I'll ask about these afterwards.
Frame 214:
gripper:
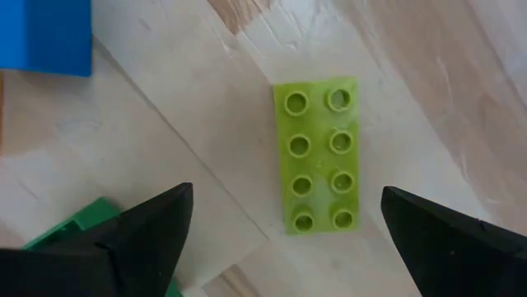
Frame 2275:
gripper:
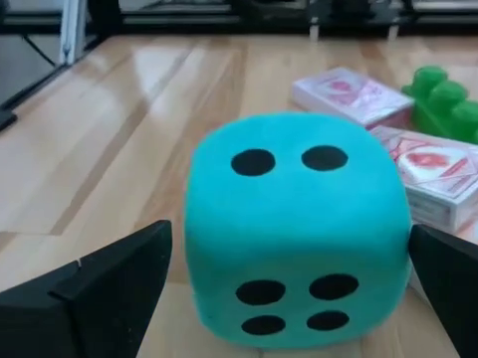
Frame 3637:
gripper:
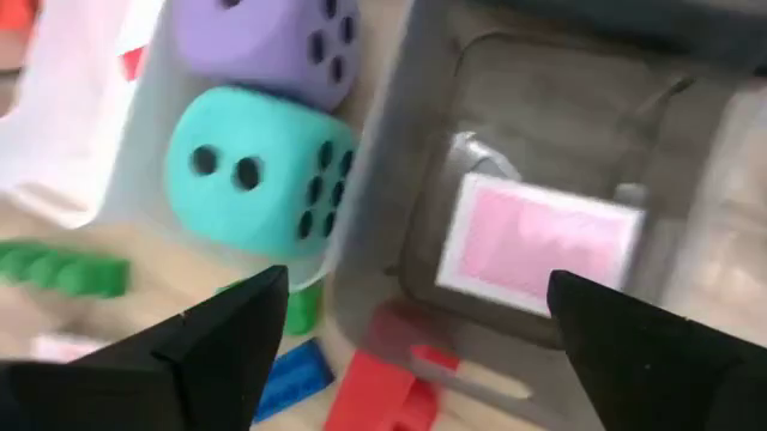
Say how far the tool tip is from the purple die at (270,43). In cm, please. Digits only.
15
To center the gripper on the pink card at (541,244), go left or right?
right
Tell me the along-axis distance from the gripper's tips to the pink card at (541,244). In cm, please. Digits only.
9
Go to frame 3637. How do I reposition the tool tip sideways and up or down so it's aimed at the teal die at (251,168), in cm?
8 left, 1 up
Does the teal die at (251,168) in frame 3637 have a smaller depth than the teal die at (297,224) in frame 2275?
No.
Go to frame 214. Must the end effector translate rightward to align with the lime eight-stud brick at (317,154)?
Yes.
